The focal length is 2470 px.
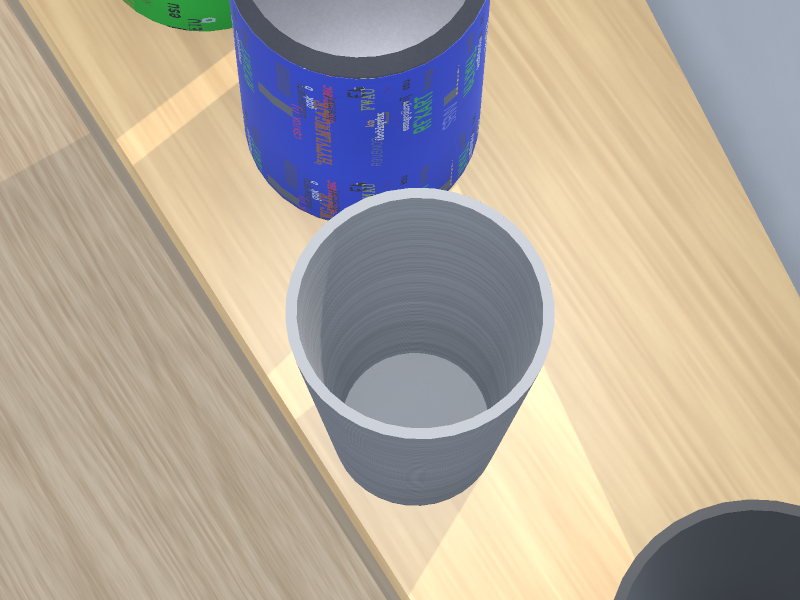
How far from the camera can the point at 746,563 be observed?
683 millimetres

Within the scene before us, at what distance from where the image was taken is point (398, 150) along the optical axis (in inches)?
28.20

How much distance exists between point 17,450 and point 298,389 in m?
1.018

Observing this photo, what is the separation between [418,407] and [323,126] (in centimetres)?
9.5

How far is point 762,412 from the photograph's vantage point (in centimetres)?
74.7

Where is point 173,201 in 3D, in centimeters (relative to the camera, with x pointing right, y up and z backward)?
(-7.1, 3.1, -77.0)

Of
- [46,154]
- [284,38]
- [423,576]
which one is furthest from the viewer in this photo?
[46,154]

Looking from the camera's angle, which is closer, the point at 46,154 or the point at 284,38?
the point at 284,38

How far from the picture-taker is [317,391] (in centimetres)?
64.6

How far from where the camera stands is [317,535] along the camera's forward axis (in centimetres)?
171.4

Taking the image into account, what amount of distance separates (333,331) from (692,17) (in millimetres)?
154

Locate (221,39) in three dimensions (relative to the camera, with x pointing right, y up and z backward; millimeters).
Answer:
(-57, 84, -791)

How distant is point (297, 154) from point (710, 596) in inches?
6.91

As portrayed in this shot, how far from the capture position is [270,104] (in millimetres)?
708

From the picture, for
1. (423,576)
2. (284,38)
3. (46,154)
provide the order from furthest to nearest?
(46,154), (423,576), (284,38)

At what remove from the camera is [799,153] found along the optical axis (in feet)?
2.331

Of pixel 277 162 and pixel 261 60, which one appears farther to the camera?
pixel 277 162

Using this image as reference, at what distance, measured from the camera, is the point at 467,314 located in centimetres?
71.6

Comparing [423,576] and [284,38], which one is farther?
[423,576]

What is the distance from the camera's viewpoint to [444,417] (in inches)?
29.17

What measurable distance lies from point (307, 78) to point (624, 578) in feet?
0.526

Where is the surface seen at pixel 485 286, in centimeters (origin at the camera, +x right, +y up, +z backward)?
(2.4, 0.4, -69.6)
